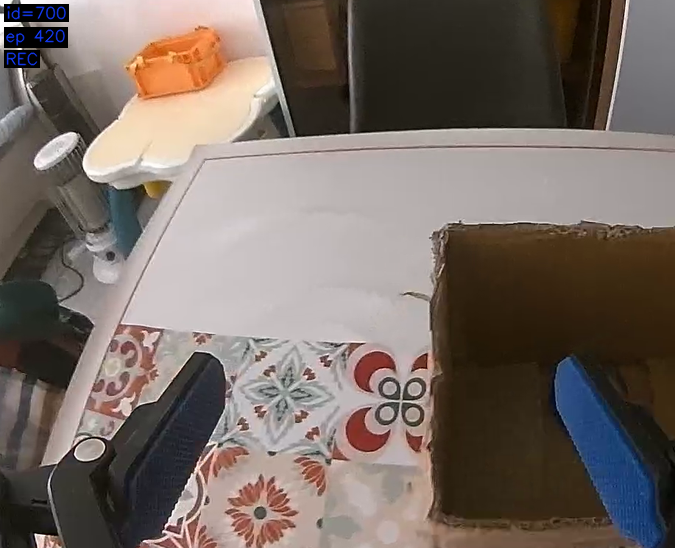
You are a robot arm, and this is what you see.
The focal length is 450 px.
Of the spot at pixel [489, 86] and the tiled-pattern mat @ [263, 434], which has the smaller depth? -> The tiled-pattern mat @ [263, 434]
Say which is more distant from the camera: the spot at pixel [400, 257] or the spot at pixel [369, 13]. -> The spot at pixel [369, 13]
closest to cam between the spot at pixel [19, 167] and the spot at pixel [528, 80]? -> The spot at pixel [528, 80]
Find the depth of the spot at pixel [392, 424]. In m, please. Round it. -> 0.32 m
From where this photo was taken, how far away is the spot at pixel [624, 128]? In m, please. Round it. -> 0.88 m
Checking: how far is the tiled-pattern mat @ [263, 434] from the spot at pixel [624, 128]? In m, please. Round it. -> 1.03 m
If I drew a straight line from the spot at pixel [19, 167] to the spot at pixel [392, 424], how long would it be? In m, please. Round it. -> 1.86 m
